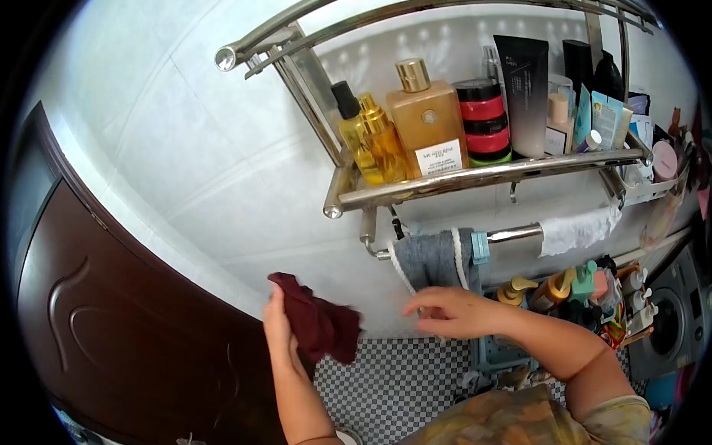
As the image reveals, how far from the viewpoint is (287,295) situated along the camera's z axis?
0.351 meters

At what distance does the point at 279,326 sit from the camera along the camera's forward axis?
0.320 metres

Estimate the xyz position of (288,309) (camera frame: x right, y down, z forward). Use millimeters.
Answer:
(-109, 138, 346)

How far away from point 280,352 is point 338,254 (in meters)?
0.390

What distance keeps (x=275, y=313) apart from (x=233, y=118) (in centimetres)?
34.0

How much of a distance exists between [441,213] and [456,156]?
249 mm

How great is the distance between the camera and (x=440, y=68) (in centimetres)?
25.8

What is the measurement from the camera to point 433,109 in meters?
0.198

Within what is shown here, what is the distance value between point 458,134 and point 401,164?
76 millimetres

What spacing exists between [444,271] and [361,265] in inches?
16.08

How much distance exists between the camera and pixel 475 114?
204mm

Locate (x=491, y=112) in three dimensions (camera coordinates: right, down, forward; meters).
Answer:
(0.141, -0.118, 0.199)

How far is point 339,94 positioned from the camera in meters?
0.245

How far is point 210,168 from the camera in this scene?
455mm

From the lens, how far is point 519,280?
37.6 centimetres

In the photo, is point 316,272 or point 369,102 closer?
point 369,102

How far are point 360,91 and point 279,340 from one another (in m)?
0.388

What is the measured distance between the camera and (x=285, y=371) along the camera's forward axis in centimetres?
30.3

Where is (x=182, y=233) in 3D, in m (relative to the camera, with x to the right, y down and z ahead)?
(-0.665, 0.033, 0.721)
